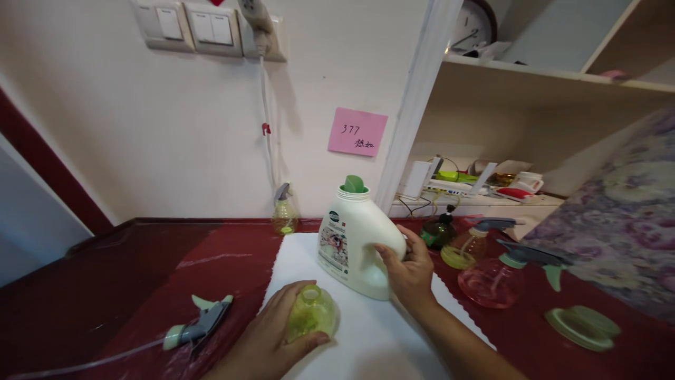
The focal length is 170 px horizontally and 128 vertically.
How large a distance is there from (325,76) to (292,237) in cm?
54.4

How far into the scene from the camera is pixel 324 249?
0.35 m

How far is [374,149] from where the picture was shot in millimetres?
468

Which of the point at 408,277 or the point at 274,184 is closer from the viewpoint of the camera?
the point at 408,277

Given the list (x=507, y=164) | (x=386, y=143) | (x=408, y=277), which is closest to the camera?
(x=408, y=277)

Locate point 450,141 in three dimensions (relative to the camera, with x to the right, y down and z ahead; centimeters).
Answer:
(69.5, -37.4, 97.3)

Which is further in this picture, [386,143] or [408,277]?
[386,143]

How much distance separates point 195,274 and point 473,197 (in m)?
0.96

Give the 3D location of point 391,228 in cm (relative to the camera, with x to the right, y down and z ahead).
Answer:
(9.8, 8.4, 27.3)

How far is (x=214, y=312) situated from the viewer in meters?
0.28

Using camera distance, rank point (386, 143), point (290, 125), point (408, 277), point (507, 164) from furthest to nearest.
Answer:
point (507, 164) → point (386, 143) → point (290, 125) → point (408, 277)

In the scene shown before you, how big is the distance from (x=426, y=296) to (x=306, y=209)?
0.40 m

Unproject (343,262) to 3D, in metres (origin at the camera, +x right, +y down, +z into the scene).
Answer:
(0.022, 0.184, 0.320)

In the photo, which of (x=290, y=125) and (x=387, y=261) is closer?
(x=387, y=261)

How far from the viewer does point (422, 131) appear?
100.6 cm

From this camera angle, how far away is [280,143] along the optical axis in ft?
1.45

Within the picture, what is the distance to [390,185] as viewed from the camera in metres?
0.54

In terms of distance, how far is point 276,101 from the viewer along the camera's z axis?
1.272 ft

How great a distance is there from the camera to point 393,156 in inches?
19.09

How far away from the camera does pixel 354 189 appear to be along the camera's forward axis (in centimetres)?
27.4

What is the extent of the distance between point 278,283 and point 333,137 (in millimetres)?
462

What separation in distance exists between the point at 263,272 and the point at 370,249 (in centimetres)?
25.2

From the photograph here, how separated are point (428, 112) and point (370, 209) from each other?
3.434ft
